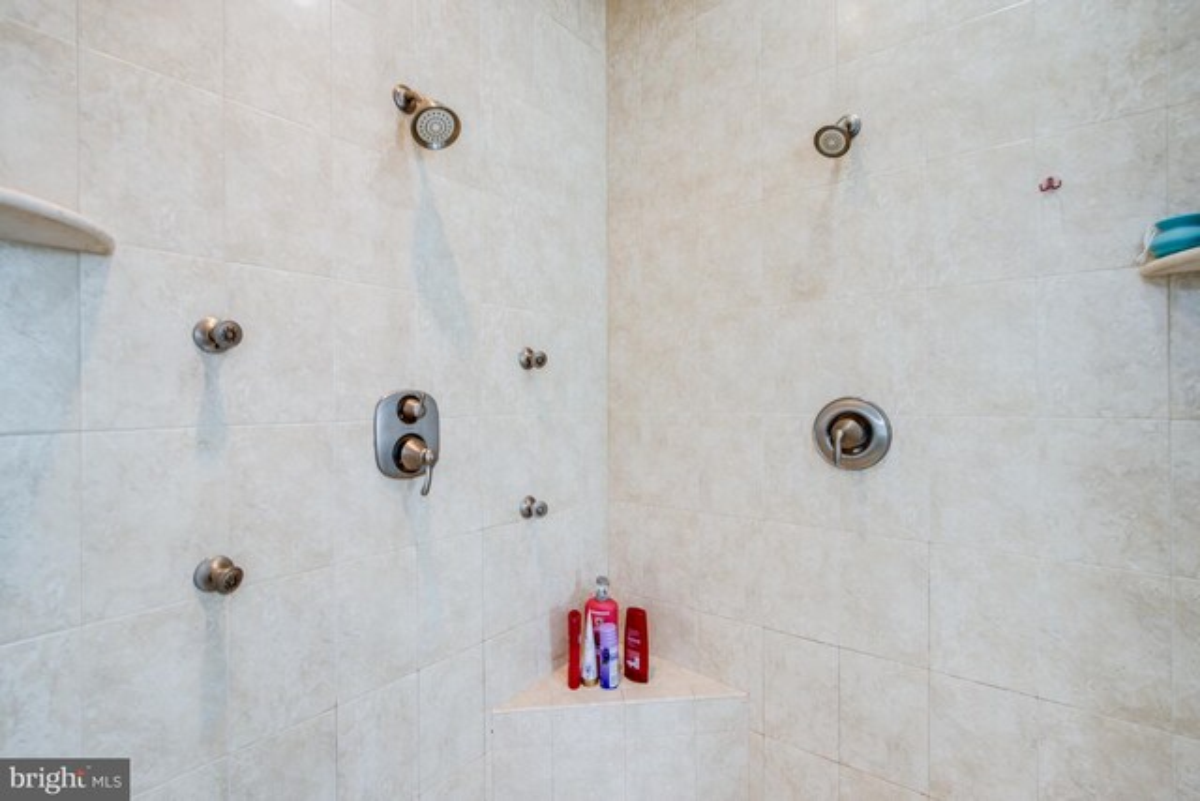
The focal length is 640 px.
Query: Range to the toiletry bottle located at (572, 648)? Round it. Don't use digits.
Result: One hundred fifty-four centimetres.
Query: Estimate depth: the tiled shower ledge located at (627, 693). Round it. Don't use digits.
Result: One hundred fifty-two centimetres.
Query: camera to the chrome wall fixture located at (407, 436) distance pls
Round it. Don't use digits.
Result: One hundred twenty-six centimetres.
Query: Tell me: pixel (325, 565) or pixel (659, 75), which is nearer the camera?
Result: Pixel (325, 565).
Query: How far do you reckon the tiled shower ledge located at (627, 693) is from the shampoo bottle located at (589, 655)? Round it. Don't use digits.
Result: Twelve centimetres.
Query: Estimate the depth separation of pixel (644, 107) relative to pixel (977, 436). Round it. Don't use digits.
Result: Forty-six centimetres.
